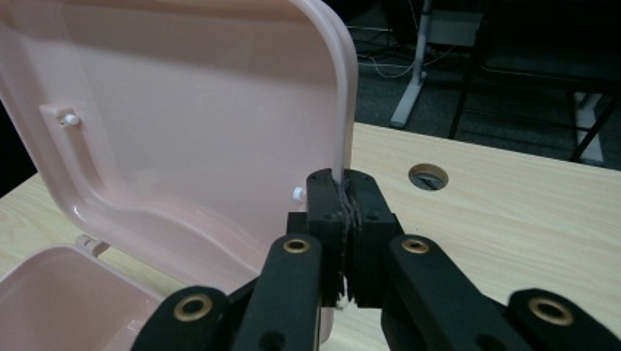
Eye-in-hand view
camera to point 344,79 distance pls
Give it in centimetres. Around 9.0 centimetres.
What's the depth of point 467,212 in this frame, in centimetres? Around 36.3 centimetres.
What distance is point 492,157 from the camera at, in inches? Around 16.6 inches.
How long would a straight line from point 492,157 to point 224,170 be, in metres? Around 0.379 metres.
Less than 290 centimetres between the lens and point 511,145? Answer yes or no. Yes.
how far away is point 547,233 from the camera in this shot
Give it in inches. Around 13.2 inches.
